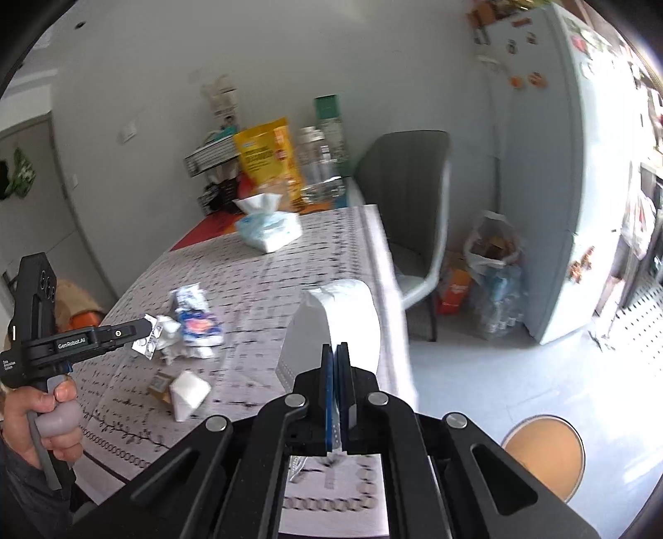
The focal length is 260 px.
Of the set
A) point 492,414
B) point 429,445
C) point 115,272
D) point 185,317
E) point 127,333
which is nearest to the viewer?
point 429,445

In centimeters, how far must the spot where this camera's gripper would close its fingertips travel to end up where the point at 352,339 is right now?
1.3

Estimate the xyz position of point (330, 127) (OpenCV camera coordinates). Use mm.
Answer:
(-5, -611, 857)

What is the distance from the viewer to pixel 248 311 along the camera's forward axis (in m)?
0.356

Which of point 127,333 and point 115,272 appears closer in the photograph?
point 127,333

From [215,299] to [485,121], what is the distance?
124.9 centimetres

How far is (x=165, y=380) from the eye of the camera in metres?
0.227

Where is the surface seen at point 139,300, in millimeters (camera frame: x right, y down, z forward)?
(-459, 39, 482)

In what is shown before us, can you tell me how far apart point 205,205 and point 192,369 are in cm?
90.9

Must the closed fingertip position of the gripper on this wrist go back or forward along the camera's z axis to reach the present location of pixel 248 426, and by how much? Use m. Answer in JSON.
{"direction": "back", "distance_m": 0.060}

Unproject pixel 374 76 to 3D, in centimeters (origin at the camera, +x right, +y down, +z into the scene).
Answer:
(17.7, -84.9, 77.1)

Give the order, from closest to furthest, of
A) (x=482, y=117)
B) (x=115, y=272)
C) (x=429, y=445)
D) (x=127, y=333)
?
(x=429, y=445)
(x=127, y=333)
(x=482, y=117)
(x=115, y=272)

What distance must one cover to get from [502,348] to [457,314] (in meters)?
0.307

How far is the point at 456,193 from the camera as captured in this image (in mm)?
1042

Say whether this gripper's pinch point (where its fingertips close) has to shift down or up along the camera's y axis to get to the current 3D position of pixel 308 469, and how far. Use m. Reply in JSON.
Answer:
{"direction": "down", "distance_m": 0.111}

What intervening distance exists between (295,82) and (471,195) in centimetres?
94.3

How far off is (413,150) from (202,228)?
2.692 ft

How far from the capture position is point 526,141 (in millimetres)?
661

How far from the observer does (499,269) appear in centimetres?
87.4

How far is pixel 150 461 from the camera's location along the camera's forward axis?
0.555 feet

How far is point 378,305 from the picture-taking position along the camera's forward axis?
0.312 meters

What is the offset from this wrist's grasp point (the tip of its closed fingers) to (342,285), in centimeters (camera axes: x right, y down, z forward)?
(0.6, -3.6, 3.4)

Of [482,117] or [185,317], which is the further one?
[482,117]

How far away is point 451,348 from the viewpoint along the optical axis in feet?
3.392

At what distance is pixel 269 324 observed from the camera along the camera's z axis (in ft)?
1.053

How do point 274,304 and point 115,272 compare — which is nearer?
point 274,304

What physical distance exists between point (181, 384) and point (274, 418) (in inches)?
8.52
